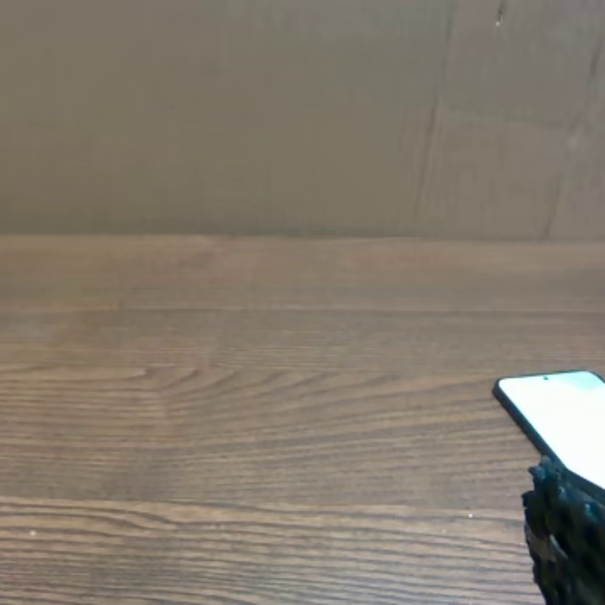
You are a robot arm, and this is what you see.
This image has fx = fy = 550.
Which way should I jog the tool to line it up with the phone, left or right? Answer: Pretty sure it's right.
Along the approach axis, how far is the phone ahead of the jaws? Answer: 19.5 centimetres.
